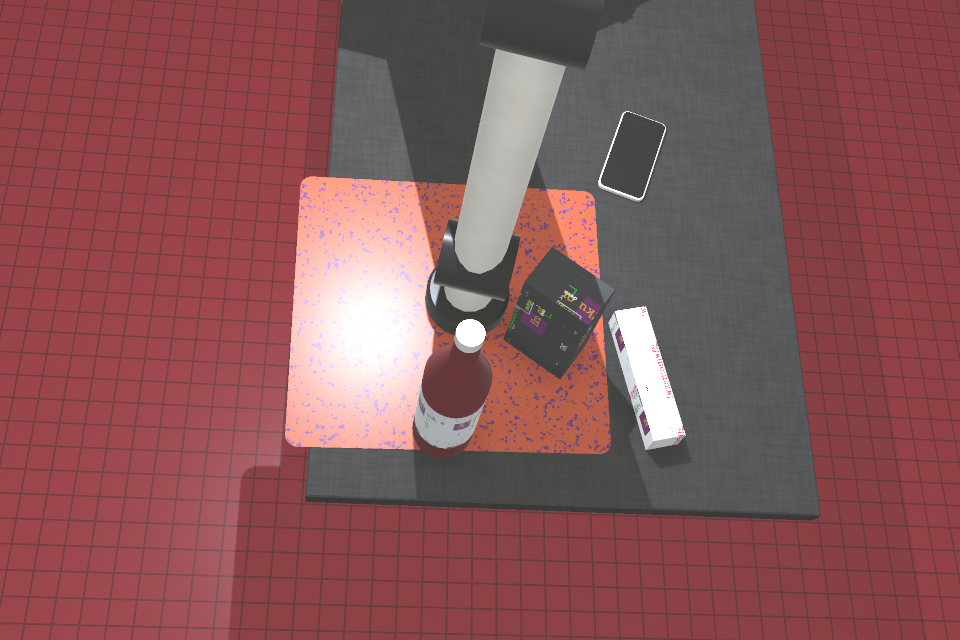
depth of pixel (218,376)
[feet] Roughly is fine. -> Around 8 ft.
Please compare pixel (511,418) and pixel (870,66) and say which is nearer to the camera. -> Pixel (511,418) is in front.
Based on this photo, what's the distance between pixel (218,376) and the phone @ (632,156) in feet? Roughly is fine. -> Just about 4 ft.
